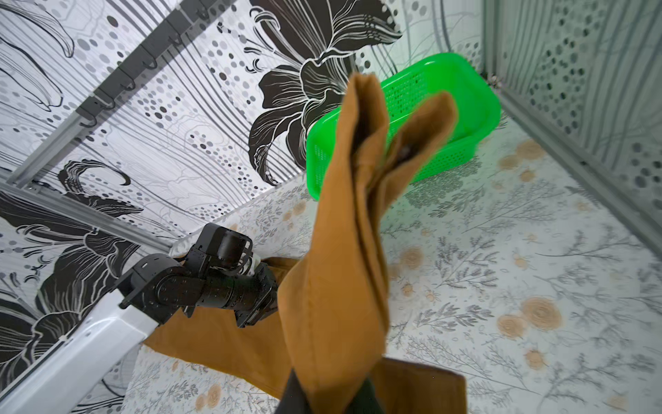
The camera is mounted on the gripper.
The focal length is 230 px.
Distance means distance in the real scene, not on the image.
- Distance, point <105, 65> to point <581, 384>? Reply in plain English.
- Around 90.3 centimeters, point to point.
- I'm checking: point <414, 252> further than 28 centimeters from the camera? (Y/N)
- Y.
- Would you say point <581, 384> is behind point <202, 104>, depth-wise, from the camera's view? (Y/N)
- N.
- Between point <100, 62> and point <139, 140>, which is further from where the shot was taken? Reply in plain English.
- The more distant is point <139, 140>.
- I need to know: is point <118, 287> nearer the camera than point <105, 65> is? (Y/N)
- Y.
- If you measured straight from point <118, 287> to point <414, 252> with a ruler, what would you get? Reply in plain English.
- Estimated: 46.2 centimeters.
